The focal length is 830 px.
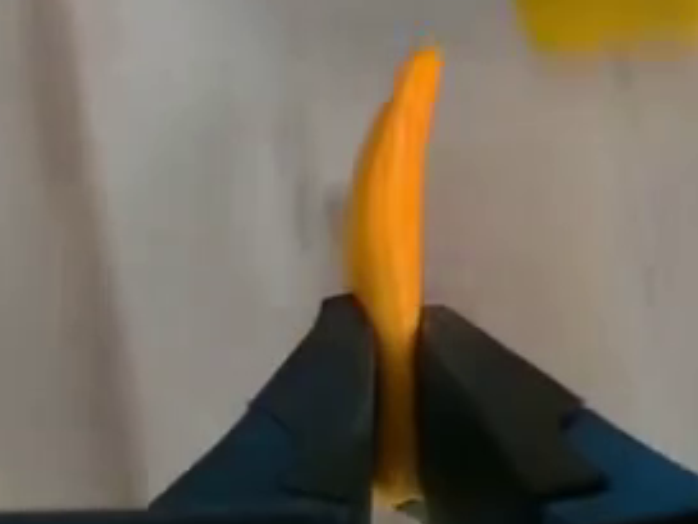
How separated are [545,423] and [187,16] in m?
0.105

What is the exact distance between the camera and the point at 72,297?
16.0 cm

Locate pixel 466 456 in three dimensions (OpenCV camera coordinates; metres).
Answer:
(0.011, 0.018, 0.080)

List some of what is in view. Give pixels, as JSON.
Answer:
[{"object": "orange stick", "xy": [392, 221]}]

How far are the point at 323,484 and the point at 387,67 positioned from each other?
90 mm

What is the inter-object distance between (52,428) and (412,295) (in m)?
0.093

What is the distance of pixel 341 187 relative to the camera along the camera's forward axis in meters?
0.141

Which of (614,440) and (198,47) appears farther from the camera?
(198,47)

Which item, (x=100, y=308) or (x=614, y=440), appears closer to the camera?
(x=614, y=440)

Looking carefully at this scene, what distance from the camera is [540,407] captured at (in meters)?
0.076

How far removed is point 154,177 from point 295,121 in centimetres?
2.9

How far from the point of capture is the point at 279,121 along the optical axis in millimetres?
144

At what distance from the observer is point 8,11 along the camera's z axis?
159mm

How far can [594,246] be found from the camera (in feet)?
0.426

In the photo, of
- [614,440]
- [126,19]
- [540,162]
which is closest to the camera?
[614,440]

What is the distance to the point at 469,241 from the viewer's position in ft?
0.445

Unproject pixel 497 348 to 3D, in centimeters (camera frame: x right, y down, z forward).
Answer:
(1.6, 0.9, 9.0)

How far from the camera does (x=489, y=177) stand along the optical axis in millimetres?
134
